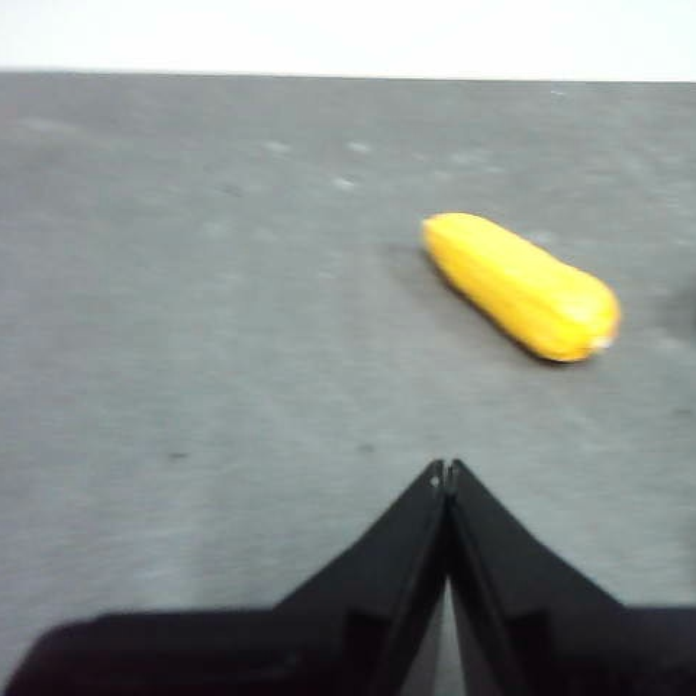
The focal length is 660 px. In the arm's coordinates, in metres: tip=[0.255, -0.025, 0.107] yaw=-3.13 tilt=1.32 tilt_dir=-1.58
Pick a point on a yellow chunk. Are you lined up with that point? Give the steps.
Yellow chunk: pixel (558, 311)
Where the gripper would land if lowered straight down: below the picture
Error right in the picture ~ 0.055 m
Error up in the picture ~ 0.163 m
Picture right, in the arm's axes = (cos(yaw), sin(yaw)) = (cos(-3.13), sin(-3.13)) = (-1.000, -0.012)
Picture up, in the arm's axes = (-sin(yaw), cos(yaw)) = (0.012, -1.000)
Move = error right * picture right + error up * picture up = 0.055 * (-1.000, -0.012) + 0.163 * (0.012, -1.000) = (-0.053, -0.164) m
Target = tip + move = (0.255, -0.025) + (-0.053, -0.164) = (0.202, -0.189) m
Length of the move = sqrt((-0.053)**2 + (-0.164)**2) = 0.172 m
Lined up (within 0.02 m)? 0.172 >= 0.02, so no
